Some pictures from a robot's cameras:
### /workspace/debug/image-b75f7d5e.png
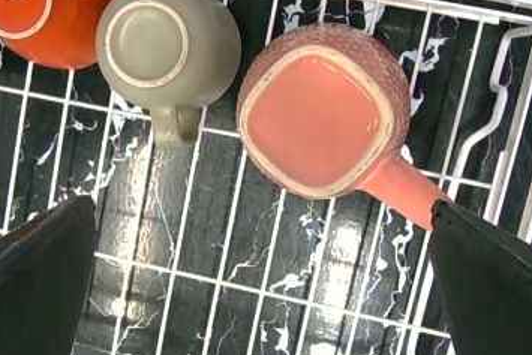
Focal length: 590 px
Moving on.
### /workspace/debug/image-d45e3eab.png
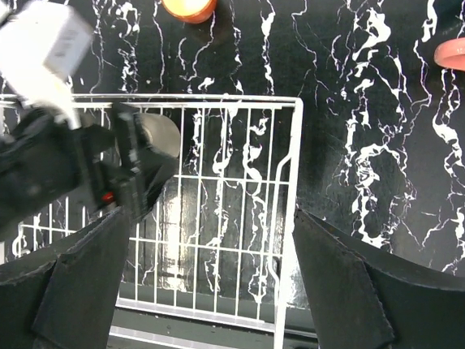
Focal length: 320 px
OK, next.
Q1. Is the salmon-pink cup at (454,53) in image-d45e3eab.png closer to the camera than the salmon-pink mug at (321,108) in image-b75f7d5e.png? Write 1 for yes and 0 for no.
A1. 0

